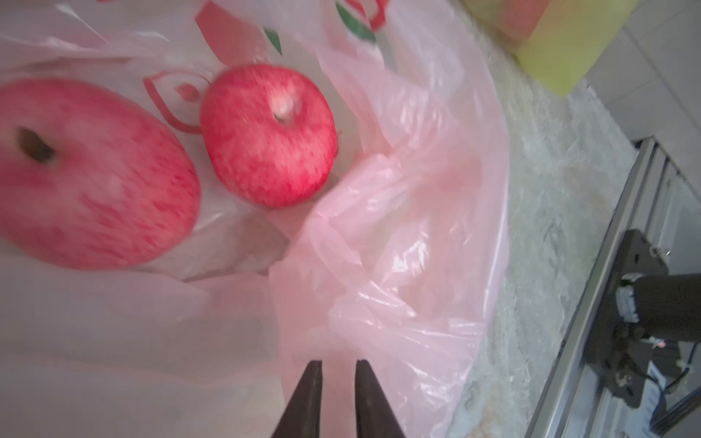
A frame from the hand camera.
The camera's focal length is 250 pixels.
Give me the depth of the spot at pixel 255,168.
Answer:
Close to 12.6 cm.
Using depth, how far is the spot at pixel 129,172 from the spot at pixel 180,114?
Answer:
About 8.5 cm apart.
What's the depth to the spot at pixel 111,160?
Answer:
9.3 cm, roughly.
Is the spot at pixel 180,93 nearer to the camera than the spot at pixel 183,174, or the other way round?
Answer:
The spot at pixel 183,174 is in front.
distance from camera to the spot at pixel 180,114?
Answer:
The spot at pixel 180,114 sits about 16.2 cm away.
